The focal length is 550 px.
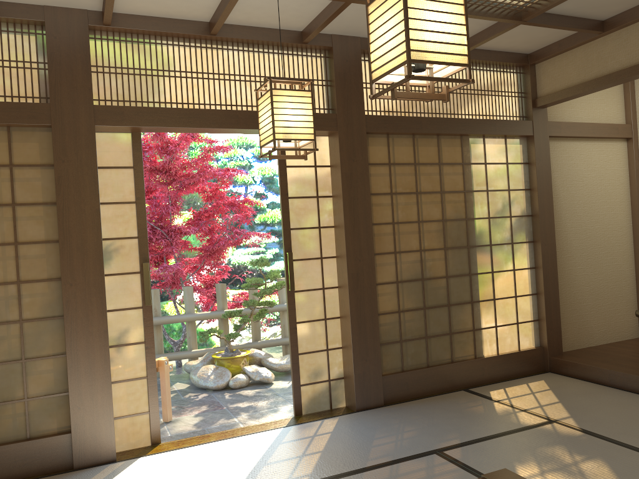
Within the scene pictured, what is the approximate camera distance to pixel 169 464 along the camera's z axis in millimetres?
3526

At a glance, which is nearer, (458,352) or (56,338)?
(56,338)

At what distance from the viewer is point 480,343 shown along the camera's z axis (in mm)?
5004

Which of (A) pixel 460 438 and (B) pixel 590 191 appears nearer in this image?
(A) pixel 460 438

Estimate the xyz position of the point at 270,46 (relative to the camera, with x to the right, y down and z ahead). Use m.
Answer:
(-0.38, -1.49, 4.27)

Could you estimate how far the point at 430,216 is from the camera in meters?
4.82

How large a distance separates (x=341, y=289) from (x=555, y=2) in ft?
8.53

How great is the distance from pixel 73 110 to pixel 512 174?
3.78 metres

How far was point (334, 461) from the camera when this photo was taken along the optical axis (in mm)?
3408

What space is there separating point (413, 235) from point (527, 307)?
1.43 m

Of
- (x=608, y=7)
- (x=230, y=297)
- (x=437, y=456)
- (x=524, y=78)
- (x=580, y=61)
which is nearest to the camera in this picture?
(x=437, y=456)

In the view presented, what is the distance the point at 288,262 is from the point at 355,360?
0.94 m

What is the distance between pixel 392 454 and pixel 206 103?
2733 millimetres

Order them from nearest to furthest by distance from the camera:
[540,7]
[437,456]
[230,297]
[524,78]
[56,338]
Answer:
[437,456], [56,338], [540,7], [524,78], [230,297]

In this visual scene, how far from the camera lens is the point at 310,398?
14.6ft

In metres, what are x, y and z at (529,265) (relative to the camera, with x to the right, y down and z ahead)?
(2.00, 0.25, 5.26)

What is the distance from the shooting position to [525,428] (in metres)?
3.77

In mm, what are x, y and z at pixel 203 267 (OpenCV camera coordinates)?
(-1637, 391, 7785)

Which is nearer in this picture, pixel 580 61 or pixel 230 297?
pixel 580 61

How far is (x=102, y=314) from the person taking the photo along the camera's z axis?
3645 mm

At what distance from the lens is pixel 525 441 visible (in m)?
3.53

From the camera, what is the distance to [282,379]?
5971mm

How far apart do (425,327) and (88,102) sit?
315cm
